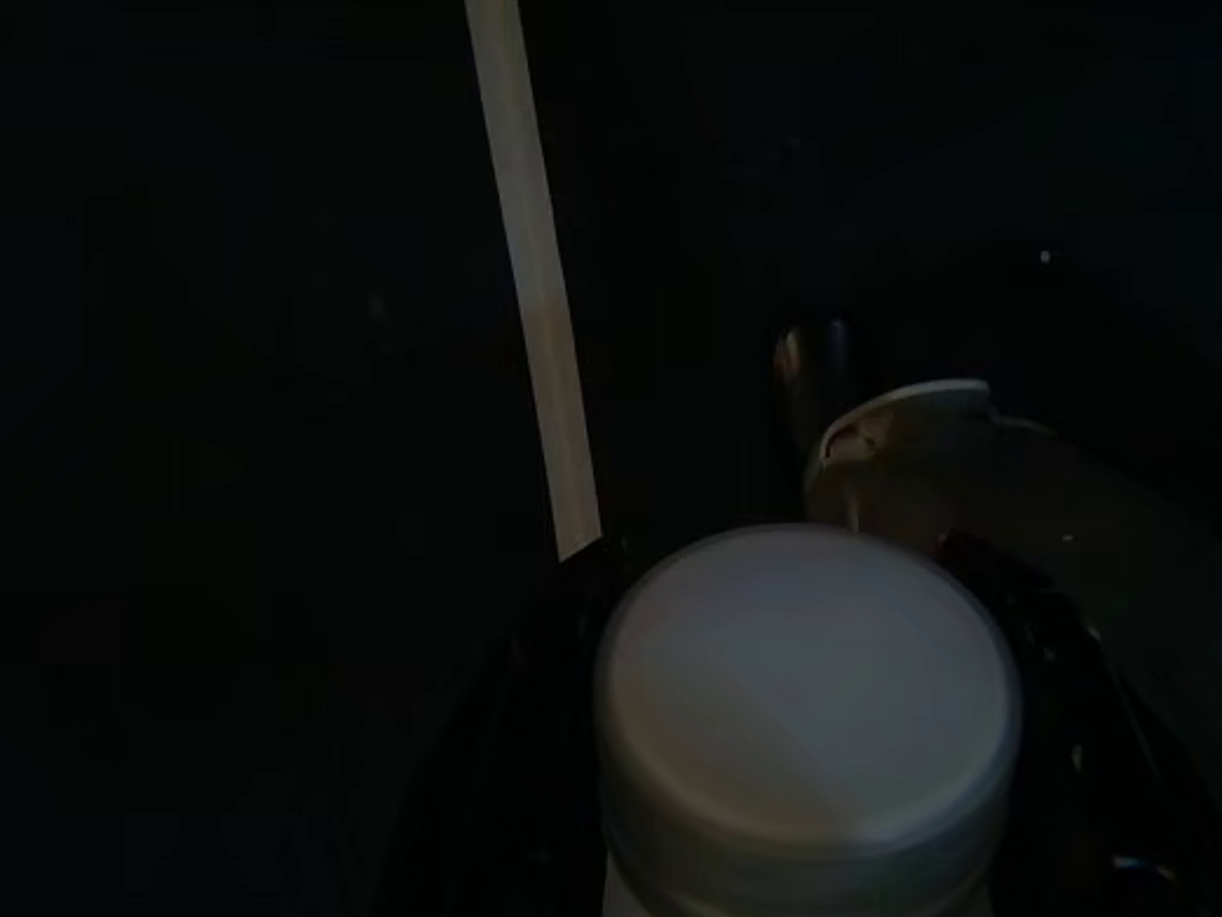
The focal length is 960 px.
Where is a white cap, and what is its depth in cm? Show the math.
Pixel: (805, 697)
Edge pixels: (599, 734), (1016, 734)
Size in pixels = 1016 - 599 = 417 px
Physical size ≈ 3.2 cm
Depth = focal length × physical size / size in pixels = 960 × 3.2 / 417 = 7.4 cm
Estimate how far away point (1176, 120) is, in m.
0.575
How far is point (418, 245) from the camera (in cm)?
57.4
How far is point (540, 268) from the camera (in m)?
0.580
